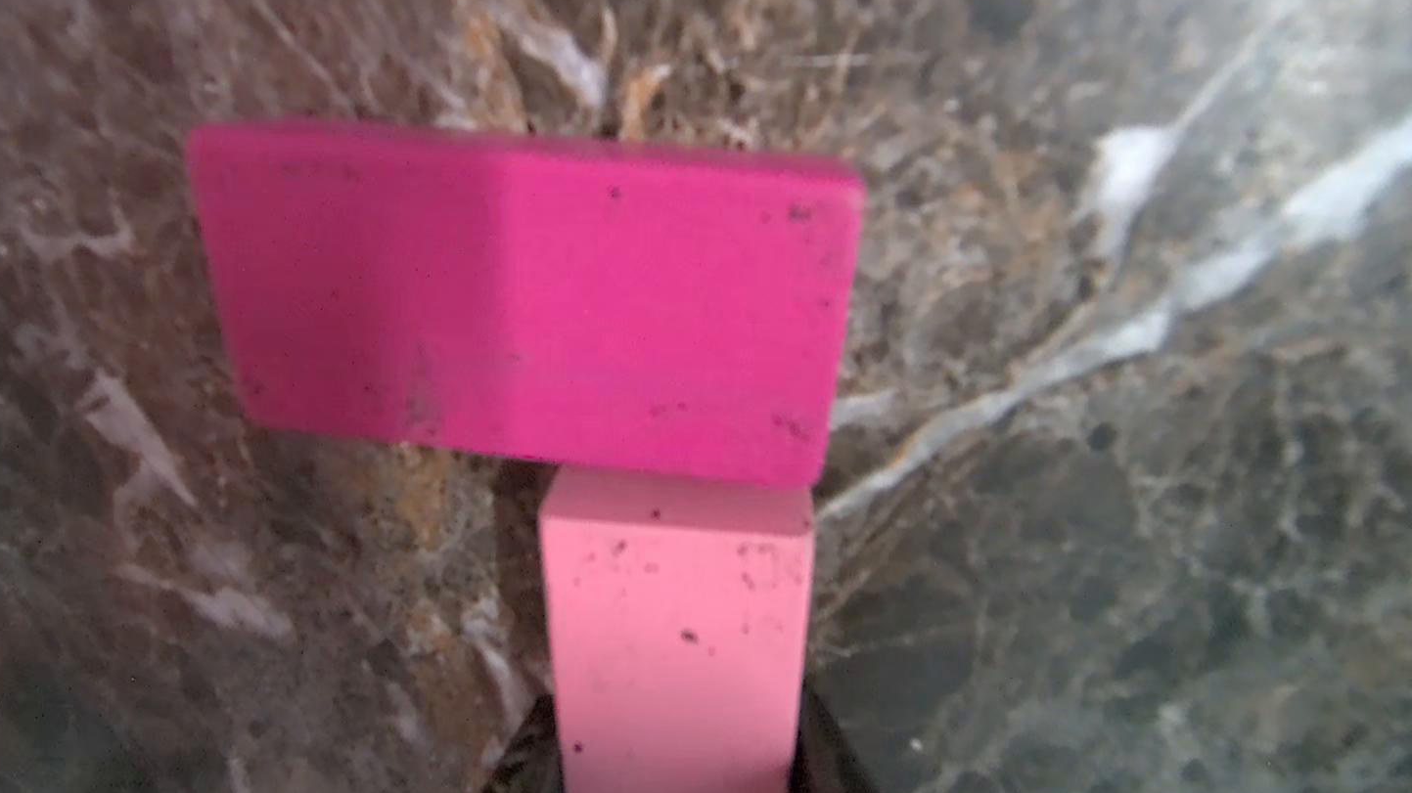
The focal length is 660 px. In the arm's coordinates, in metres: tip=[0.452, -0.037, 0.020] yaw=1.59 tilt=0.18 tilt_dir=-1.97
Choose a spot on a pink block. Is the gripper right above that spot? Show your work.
Pink block: pixel (675, 561)
Where the gripper would land: (676, 726)
Offset right in the picture ≈ 0.003 m
Offset up in the picture ≈ 0.038 m
Picture right, in the arm's axes = (cos(yaw), sin(yaw)) = (cos(1.59), sin(1.59)) = (-0.019, 1.000)
Picture up, in the arm's axes = (-sin(yaw), cos(yaw)) = (-1.000, -0.019)
Move = offset right · picture right + offset up · picture up = 0.003 · (-0.019, 1.000) + 0.038 · (-1.000, -0.019) = (-0.038, 0.002) m
Target = tip + move = (0.452, -0.037) + (-0.038, 0.002) = (0.414, -0.035) m
Distance to move = √((-0.038)² + 0.002²) = 0.038 m
Lined up (within 0.02 m)? 0.038 ≥ 0.02, so no
